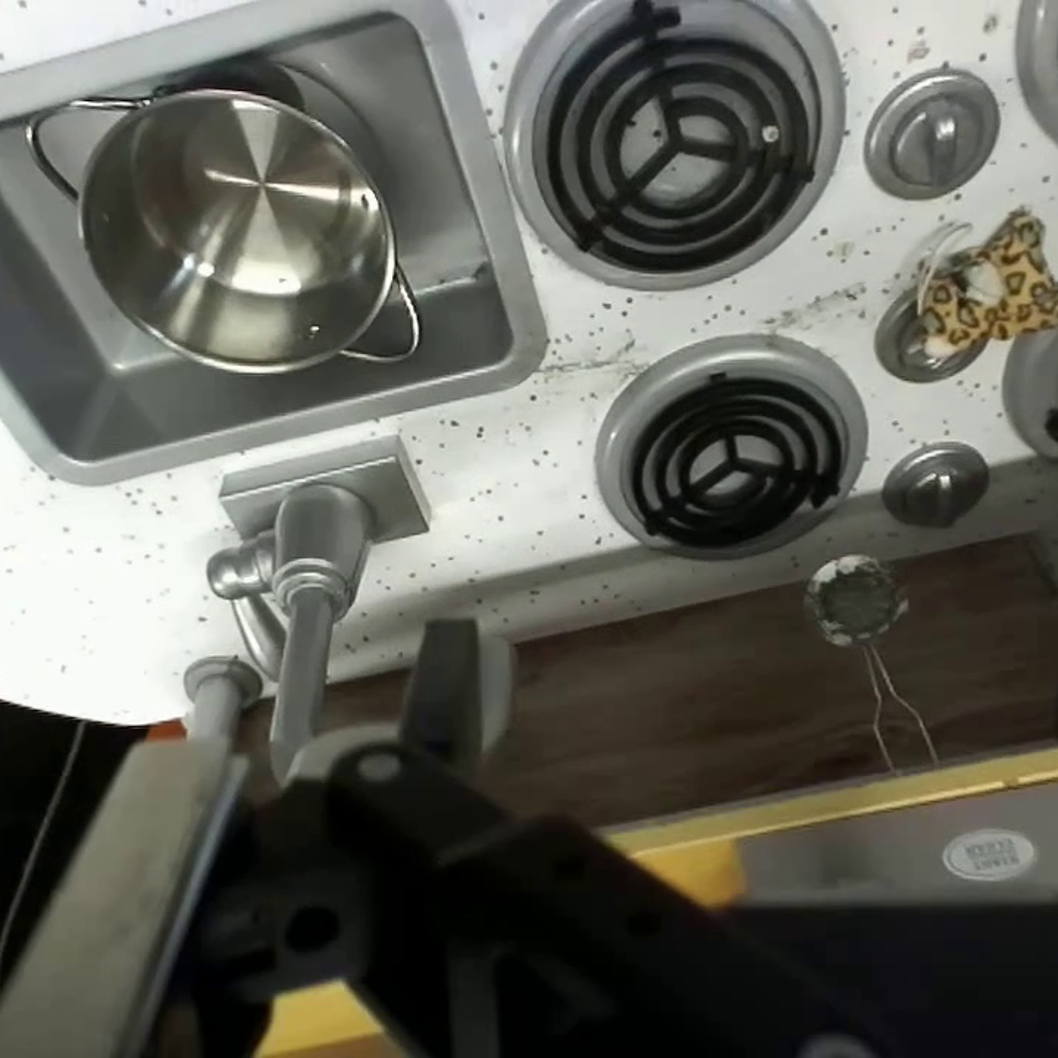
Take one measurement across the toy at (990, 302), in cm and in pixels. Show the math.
Actual size ≈ 4.7 cm
Edges: (965, 249), (1008, 339)
Apparent size = √((1008 - 965)² + (339 - 249)²) = 100 px
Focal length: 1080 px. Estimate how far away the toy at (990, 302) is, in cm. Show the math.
Depth = focal length · actual size / apparent size = 1080 · 4.7 / 100 = 50.8 cm
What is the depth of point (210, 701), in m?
0.61
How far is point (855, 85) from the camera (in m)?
0.42
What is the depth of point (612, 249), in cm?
45.0
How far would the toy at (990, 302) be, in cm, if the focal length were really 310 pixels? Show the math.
Depth = focal length · actual size / apparent size = 310 · 4.7 / 100 = 14.6 cm
